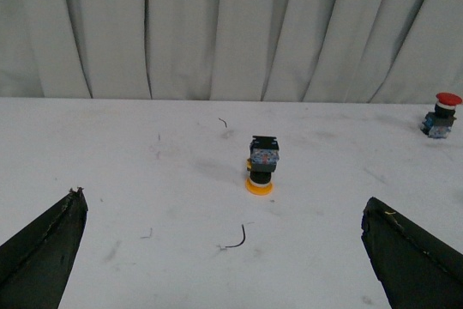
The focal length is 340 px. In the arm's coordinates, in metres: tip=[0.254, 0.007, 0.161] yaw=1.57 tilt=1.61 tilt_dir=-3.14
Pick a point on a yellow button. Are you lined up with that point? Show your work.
Yellow button: at (261, 166)
Spot straight below the gripper: below the picture
Gap right in the picture ≈ 0.092 m
Gap up in the picture ≈ 0.292 m
Picture right, in the arm's axes = (cos(yaw), sin(yaw)) = (cos(1.57), sin(1.57)) = (0.001, 1.000)
Picture up, in the arm's axes = (-sin(yaw), cos(yaw)) = (-1.000, 0.001)
Move = gap right × picture right + gap up × picture up = 0.092 × (0.001, 1.000) + 0.292 × (-1.000, 0.001) = (-0.292, 0.092) m
New position = tip + move = (0.254, 0.007) + (-0.292, 0.092) = (-0.038, 0.099) m
Length of the move = √((-0.292)² + 0.092²) = 0.306 m
Lined up (within 0.02 m)? 0.306 ≥ 0.02, so no
